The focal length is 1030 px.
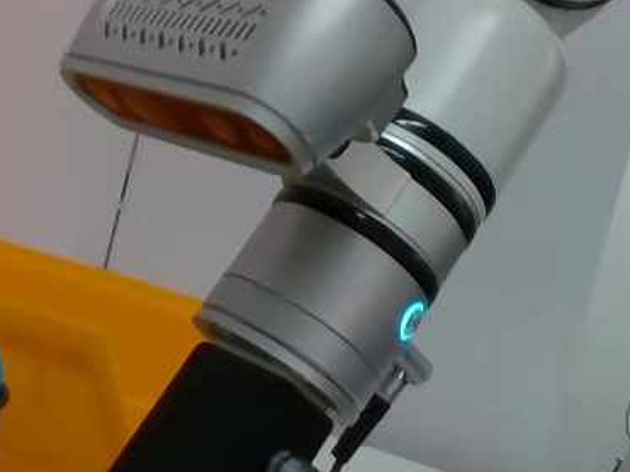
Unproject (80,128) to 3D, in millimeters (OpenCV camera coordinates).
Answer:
(-185, -85, 841)

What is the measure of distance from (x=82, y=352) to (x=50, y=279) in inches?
5.99

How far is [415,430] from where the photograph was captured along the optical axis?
0.82 meters

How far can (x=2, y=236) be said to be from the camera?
0.85 m

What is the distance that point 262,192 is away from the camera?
84.7cm

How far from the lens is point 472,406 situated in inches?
32.02

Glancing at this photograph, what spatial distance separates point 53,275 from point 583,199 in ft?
1.37

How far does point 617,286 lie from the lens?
2.33m

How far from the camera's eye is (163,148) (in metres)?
0.86

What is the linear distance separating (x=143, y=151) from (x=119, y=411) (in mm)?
462

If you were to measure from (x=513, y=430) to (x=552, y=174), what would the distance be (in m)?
0.20

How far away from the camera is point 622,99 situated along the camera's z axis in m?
0.79

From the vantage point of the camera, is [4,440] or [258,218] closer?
[4,440]

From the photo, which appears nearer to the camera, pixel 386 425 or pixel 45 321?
pixel 45 321

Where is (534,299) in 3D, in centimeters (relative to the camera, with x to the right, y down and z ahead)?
(17.2, 5.0, 80.2)

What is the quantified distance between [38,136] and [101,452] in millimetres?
455

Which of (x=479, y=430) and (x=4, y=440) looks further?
(x=479, y=430)

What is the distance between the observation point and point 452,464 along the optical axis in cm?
81.6

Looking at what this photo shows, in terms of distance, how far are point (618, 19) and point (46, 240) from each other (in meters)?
0.48

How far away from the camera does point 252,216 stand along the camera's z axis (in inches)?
33.40

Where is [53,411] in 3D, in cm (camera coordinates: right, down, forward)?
(-10.8, 7.3, 43.7)
